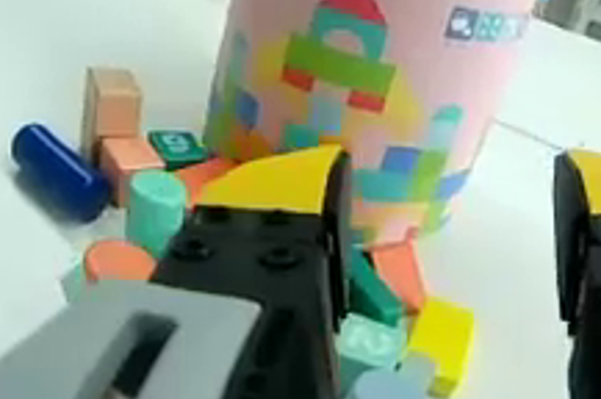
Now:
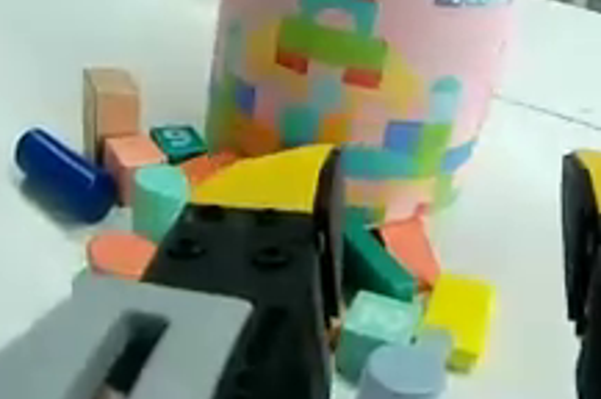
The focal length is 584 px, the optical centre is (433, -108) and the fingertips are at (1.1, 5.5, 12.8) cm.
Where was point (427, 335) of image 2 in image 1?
[411, 361]
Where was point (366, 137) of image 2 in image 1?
[365, 160]
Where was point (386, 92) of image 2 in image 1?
[388, 117]
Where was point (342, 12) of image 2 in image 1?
[351, 35]
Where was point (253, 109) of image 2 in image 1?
[254, 122]
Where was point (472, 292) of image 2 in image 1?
[455, 318]
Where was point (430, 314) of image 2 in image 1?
[415, 340]
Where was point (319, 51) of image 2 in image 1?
[326, 71]
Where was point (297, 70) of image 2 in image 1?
[302, 88]
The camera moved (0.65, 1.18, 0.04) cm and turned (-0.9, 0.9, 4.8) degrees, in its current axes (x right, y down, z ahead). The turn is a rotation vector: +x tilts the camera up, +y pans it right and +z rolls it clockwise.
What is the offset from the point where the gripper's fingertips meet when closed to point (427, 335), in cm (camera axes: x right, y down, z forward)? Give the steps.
In image 1: (411, 361)
Lens distortion: too large to triangulate
Depth ≈ 19.3 cm
Right of the camera ≈ -0.3 cm
Down from the camera ≈ 18.7 cm
Offset = (right, down, depth) - fingertips = (-0.3, 18.7, 19.3) - (1.1, 5.5, 12.8) = (-1.4, 13.2, 6.5) cm
Between the fingers? no
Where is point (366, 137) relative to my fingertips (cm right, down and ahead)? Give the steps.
In image 1: (365, 160)
Lens distortion: too large to triangulate
Depth ≈ 31.0 cm
Right of the camera ≈ -3.8 cm
Down from the camera ≈ 13.9 cm
Offset = (right, down, depth) - fingertips = (-3.8, 13.9, 31.0) - (1.1, 5.5, 12.8) = (-4.9, 8.4, 18.2) cm
Between the fingers? no
